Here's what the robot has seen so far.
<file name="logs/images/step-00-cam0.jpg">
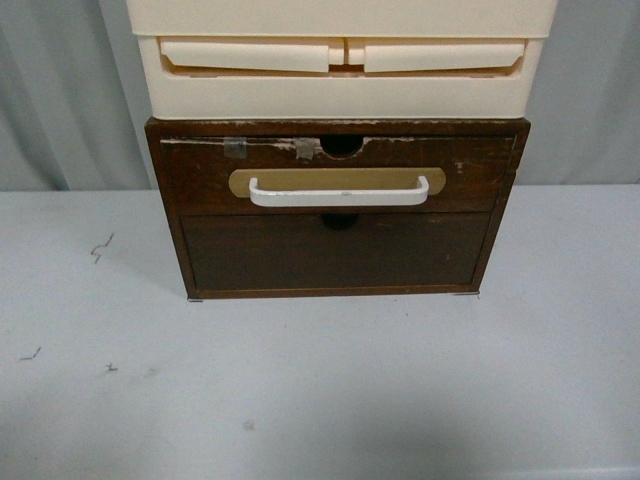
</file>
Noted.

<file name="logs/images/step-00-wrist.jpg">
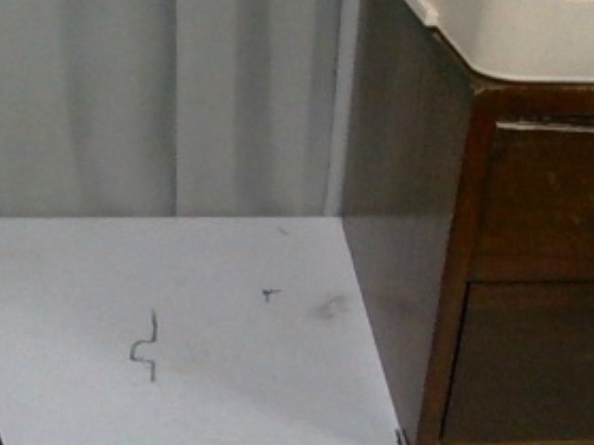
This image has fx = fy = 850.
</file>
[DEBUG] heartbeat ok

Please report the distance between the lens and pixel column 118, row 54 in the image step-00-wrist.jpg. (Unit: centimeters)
61.2 centimetres

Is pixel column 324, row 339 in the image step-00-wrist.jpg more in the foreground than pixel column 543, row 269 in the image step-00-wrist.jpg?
no

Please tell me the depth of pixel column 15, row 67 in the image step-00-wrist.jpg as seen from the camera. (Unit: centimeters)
60.5 centimetres

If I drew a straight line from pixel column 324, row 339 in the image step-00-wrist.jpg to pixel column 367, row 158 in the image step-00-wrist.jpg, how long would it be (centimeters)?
12.5 centimetres

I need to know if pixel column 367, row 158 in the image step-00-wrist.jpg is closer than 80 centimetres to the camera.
yes

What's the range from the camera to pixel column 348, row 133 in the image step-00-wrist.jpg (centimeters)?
65.7 centimetres

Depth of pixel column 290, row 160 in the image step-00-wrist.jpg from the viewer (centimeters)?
67.0 centimetres

